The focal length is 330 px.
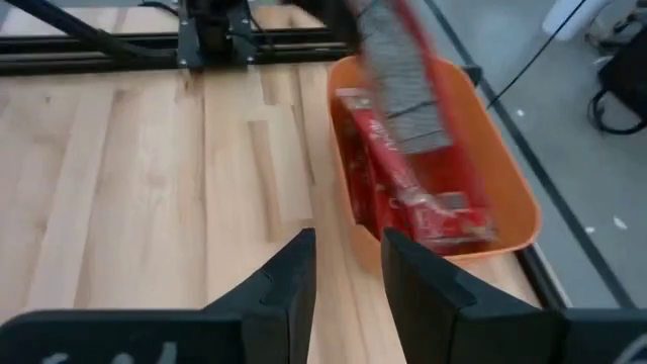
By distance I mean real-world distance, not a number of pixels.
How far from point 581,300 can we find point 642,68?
141.0 cm

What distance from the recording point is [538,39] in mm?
2311

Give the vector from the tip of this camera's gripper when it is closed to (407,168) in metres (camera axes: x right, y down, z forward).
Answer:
(0.090, -0.037, 0.271)

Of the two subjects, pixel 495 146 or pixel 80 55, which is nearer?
pixel 495 146

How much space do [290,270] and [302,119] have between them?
1.509 ft

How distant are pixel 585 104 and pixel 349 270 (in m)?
2.306

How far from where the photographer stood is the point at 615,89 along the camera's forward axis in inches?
76.15

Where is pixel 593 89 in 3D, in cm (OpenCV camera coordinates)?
(173.9, -60.3, 206.8)

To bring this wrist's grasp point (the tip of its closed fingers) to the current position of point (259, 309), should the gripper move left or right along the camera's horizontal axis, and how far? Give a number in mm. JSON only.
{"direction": "left", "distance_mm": 21}

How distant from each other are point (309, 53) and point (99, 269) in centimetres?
45.7

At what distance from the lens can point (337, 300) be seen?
0.376 metres

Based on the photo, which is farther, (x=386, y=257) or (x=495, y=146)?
(x=495, y=146)

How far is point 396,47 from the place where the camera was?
0.837 feet

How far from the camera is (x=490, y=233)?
0.371m

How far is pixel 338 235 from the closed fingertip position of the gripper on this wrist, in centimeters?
31.4

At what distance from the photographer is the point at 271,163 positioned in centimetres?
46.8

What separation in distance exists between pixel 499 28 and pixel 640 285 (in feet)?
5.976

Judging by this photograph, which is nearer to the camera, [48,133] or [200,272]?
[200,272]

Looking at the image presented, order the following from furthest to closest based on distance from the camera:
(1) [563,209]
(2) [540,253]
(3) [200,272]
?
1. (1) [563,209]
2. (2) [540,253]
3. (3) [200,272]

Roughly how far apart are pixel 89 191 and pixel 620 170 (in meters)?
2.283

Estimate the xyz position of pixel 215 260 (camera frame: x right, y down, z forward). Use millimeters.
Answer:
(-123, 89, 386)

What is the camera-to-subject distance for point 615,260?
142.5 cm

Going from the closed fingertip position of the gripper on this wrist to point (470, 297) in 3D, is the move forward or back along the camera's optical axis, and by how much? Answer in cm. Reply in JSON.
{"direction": "back", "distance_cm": 4.7}

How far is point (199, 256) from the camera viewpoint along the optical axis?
1.268 feet

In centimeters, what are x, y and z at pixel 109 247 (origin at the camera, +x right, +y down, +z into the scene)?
(-24.6, 7.3, 38.0)

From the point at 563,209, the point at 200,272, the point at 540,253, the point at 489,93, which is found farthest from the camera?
the point at 489,93

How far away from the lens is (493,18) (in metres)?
2.408
